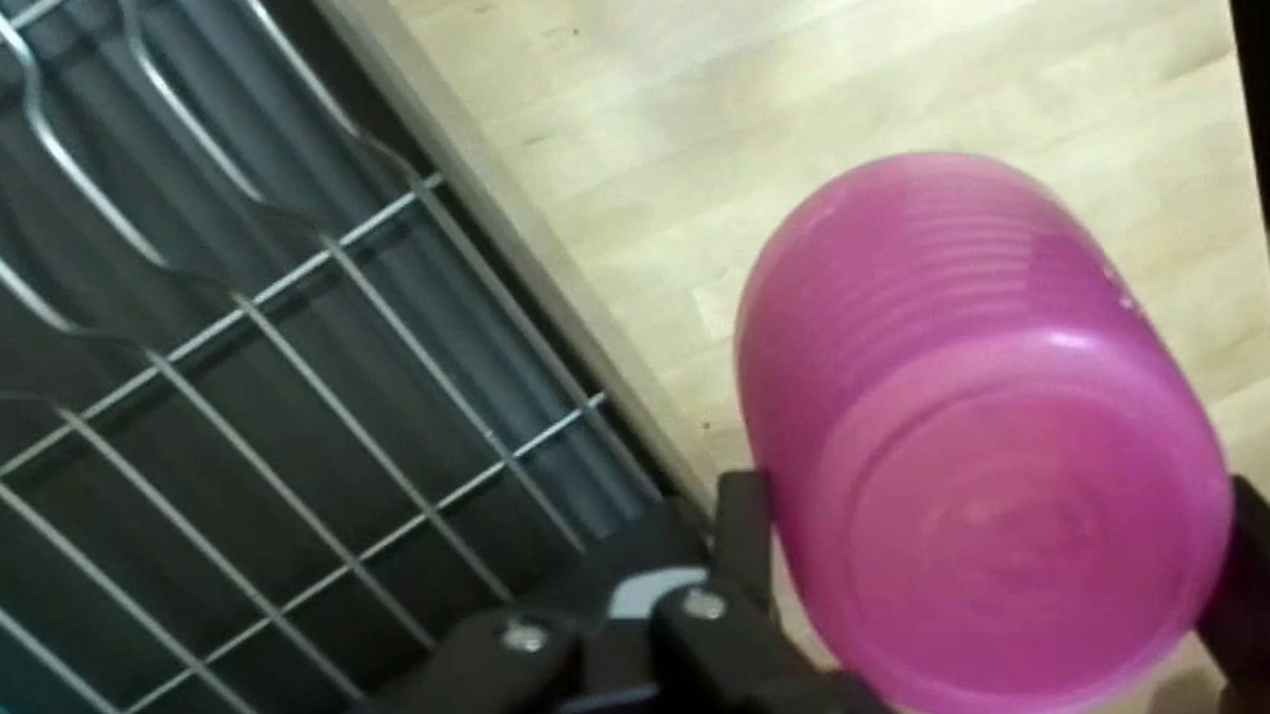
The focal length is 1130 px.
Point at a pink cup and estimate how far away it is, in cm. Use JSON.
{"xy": [988, 458], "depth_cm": 13.9}
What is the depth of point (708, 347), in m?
0.425
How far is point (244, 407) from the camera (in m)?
0.353
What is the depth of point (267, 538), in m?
0.369
